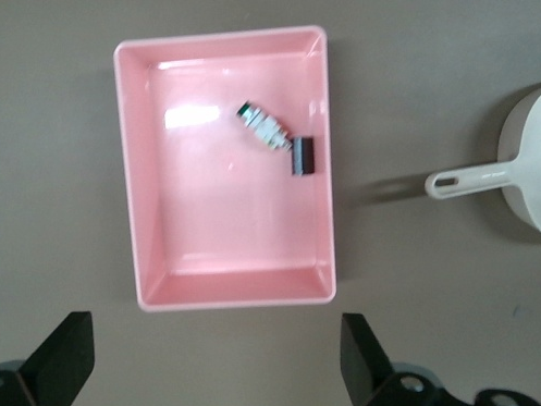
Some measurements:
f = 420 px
Q: In image terms, is the bin seen at 143,186 left of the end effector? True or false?
A: True.
Q: What forward distance along the gripper's pointing direction separates the fingertips from the bin seen at 143,186 in millimeters? Number only.
A: 368
Q: How long is a straight line from the fingertips to the e-waste seen at 265,127 in millimeters? Number only.
A: 415
Q: In the wrist image, what vertical offset does the bin seen at 143,186 have from the end effector's pointing axis in millimeters?
A: 20 up
